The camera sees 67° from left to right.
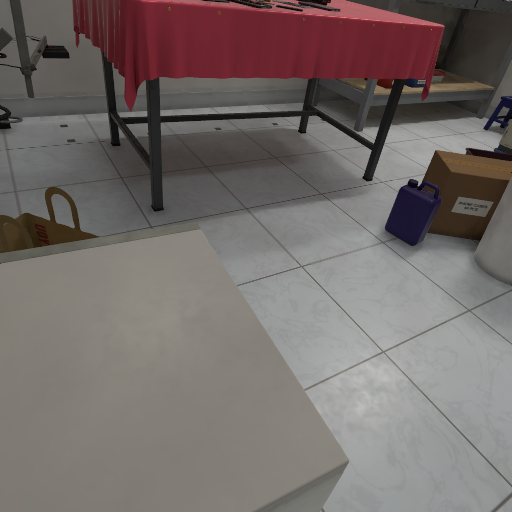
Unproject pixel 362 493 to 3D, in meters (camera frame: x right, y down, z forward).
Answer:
(0.216, 0.482, 0.781)

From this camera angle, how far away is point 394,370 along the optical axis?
3.396 ft

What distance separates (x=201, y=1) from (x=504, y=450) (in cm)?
143.8

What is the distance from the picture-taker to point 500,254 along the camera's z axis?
137.5 cm

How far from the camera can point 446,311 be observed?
1248mm

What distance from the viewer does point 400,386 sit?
99.7 centimetres

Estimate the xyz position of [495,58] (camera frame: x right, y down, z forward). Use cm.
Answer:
(189.7, -156.4, 304.7)

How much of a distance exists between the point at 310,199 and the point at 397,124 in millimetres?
1463

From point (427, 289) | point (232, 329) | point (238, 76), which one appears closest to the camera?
point (232, 329)

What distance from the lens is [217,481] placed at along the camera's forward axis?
333 mm

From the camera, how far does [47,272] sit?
50.6cm

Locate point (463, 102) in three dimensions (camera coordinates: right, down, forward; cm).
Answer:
(179.7, -132.9, 333.2)

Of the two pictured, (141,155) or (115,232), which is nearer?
(115,232)

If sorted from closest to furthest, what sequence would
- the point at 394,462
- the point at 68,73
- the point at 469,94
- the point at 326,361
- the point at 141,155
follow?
the point at 394,462 < the point at 326,361 < the point at 141,155 < the point at 68,73 < the point at 469,94

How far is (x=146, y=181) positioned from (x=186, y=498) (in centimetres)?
150.8

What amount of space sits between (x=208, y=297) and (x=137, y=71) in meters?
0.88

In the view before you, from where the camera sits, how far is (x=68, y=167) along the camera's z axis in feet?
5.52

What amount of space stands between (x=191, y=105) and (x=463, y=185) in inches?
67.46

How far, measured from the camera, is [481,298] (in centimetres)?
132.3

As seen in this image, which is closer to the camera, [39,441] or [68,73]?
[39,441]

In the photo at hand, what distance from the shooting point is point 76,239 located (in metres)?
0.88

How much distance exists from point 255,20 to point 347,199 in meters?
0.86

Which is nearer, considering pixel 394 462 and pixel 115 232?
pixel 394 462
